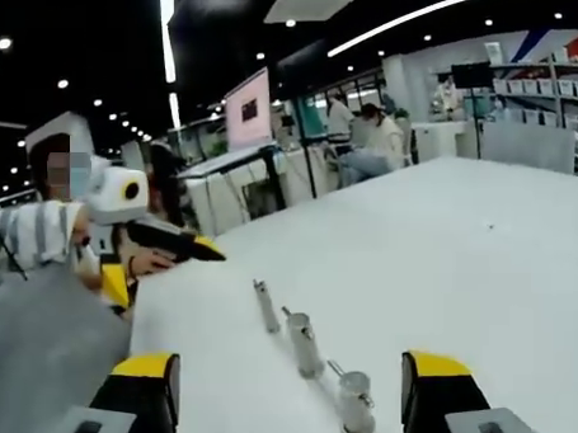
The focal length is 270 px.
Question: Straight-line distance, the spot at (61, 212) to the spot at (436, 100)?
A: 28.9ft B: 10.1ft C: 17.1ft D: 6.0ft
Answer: C

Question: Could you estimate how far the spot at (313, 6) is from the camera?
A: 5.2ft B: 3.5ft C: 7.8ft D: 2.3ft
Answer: C

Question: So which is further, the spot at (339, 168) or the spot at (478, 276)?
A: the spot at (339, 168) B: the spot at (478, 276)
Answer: A

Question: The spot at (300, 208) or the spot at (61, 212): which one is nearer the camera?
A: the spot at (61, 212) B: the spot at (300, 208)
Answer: A

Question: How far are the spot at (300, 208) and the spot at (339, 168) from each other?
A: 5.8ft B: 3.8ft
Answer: A

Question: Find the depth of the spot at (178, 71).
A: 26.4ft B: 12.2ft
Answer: B

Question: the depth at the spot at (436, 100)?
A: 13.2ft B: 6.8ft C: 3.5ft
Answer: A

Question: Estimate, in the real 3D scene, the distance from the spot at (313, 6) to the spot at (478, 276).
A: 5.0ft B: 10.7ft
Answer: B

